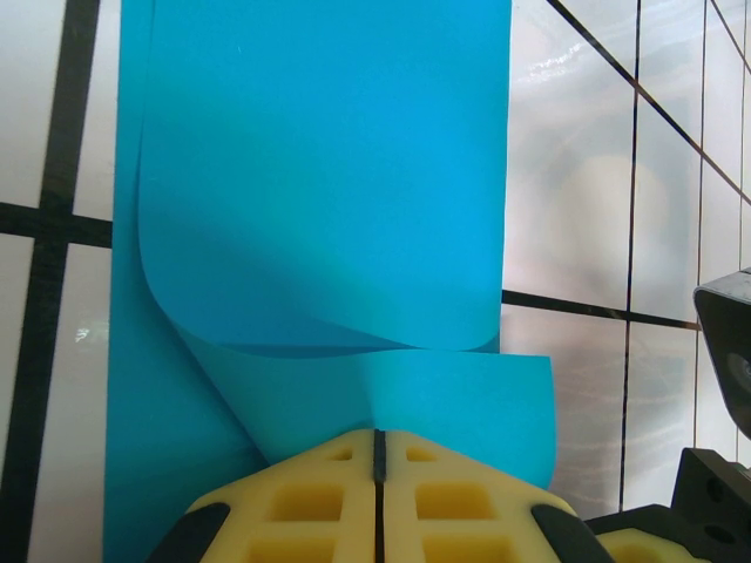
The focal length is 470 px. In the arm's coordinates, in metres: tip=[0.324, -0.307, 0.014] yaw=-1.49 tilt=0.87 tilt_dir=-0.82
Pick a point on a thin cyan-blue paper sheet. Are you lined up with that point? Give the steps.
Thin cyan-blue paper sheet: pixel (311, 147)
Spot straight below the gripper: (361, 446)
Gap right in the image ~ -0.013 m
Gap up in the image ~ 0.060 m
Image right, in the arm's axes = (cos(yaw), sin(yaw)) = (cos(-1.49), sin(-1.49)) = (0.081, -0.997)
Image up, in the arm's axes = (-sin(yaw), cos(yaw)) = (0.997, 0.081)
Move = gap right * image right + gap up * image up = -0.013 * (0.081, -0.997) + 0.060 * (0.997, 0.081) = (0.059, 0.018) m
New position = tip + move = (0.324, -0.307) + (0.059, 0.018) = (0.383, -0.289) m
Distance to move = sqrt(0.059**2 + 0.018**2) = 0.062 m
Lined up (within 0.02 m)? 0.062 >= 0.02, so no
